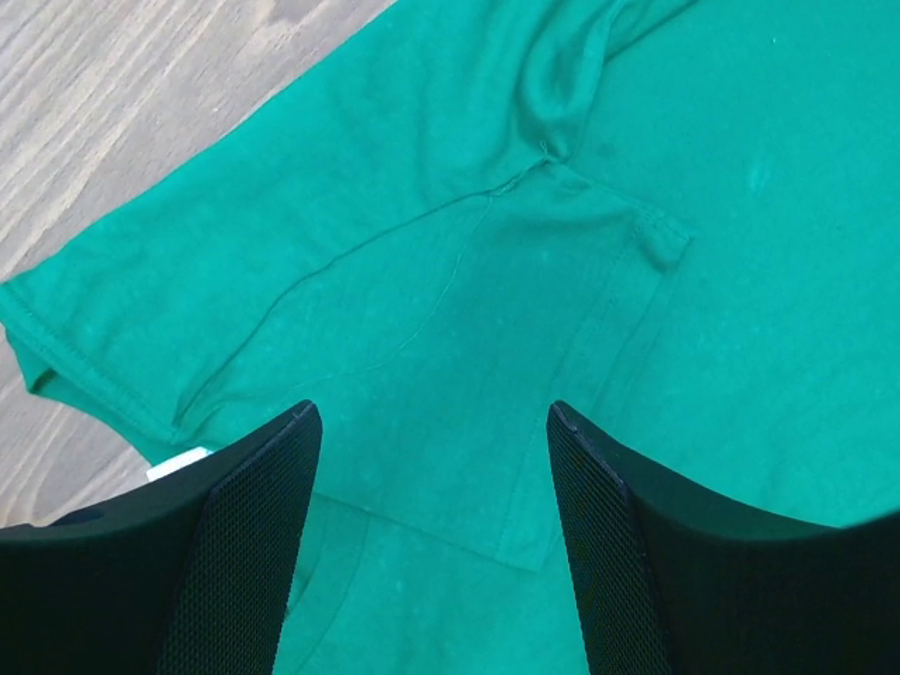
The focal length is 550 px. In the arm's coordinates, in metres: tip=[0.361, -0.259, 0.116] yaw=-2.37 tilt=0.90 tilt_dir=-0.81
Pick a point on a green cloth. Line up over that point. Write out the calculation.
Green cloth: pixel (608, 207)
Going straight down, the gripper lands at: (438, 392)
Error right in the picture ≈ 0.075 m
Error up in the picture ≈ 0.080 m
Picture right, in the arm's axes = (cos(yaw), sin(yaw)) = (cos(-2.37), sin(-2.37)) = (-0.717, -0.697)
Picture up, in the arm's axes = (-sin(yaw), cos(yaw)) = (0.697, -0.717)
Move = error right × picture right + error up × picture up = 0.075 × (-0.717, -0.697) + 0.080 × (0.697, -0.717) = (0.002, -0.110) m
Target = tip + move = (0.361, -0.259) + (0.002, -0.110) = (0.363, -0.369) m
Distance to move = √(0.002² + (-0.110)²) = 0.110 m
Already lined up (within 0.02 m)? 0.110 ≥ 0.02, so no
